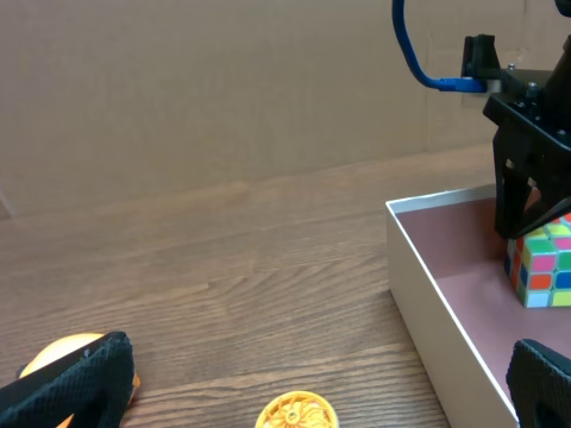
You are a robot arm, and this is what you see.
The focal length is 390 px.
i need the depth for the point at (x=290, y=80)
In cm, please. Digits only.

54.6

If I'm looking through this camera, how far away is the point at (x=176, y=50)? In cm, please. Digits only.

52.4

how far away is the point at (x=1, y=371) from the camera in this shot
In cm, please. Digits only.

35.3

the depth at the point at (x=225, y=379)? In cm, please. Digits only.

29.9

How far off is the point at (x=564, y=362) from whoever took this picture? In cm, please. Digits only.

7.3

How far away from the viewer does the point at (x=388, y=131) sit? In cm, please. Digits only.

58.7

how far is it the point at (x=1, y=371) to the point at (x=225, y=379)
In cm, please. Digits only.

20.4

